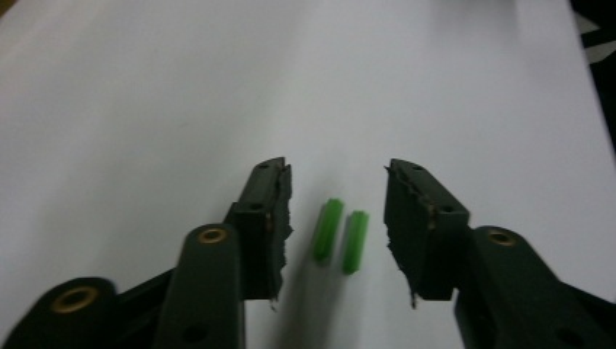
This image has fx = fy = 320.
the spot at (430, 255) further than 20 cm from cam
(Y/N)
N

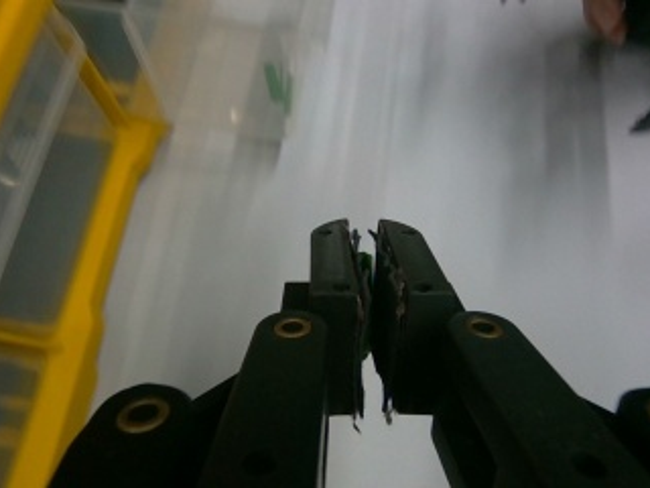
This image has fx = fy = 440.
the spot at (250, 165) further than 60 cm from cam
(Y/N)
N

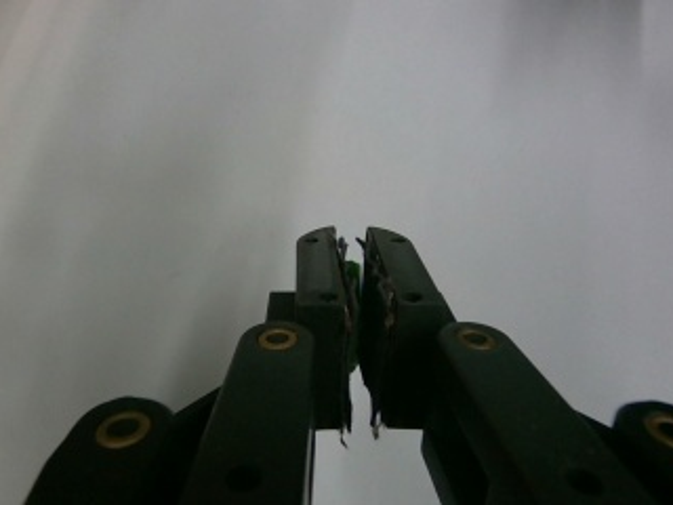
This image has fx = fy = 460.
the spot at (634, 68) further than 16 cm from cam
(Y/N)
Y

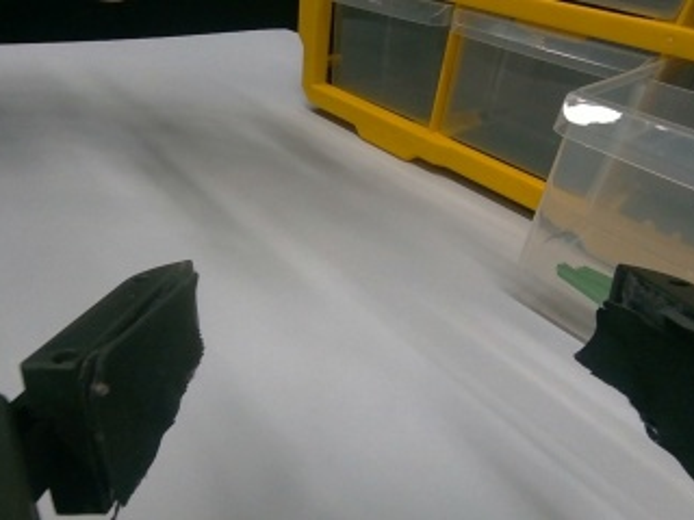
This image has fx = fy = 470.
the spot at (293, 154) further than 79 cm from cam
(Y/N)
N

